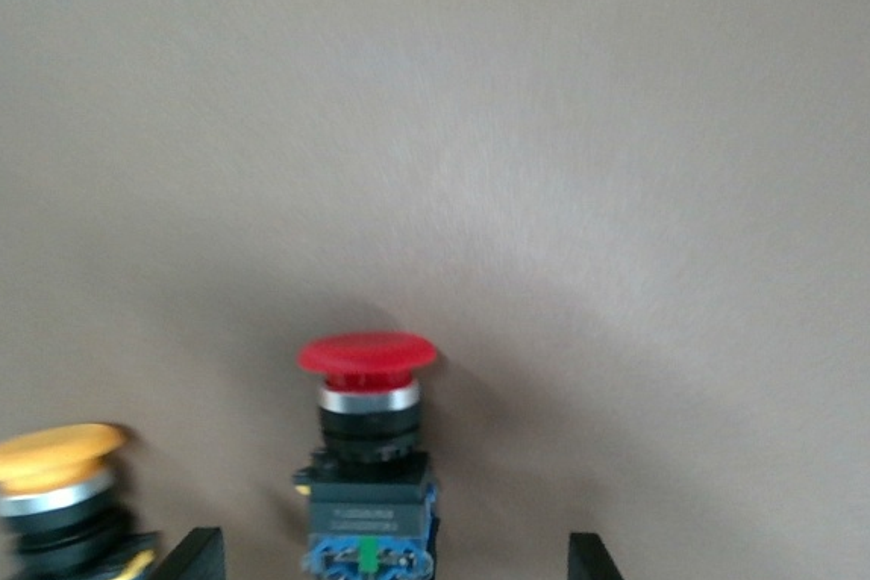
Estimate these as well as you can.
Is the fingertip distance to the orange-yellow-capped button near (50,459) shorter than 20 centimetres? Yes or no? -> Yes.
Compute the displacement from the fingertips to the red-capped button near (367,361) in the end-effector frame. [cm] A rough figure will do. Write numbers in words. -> Left: one centimetre; up: five centimetres; back: zero centimetres.
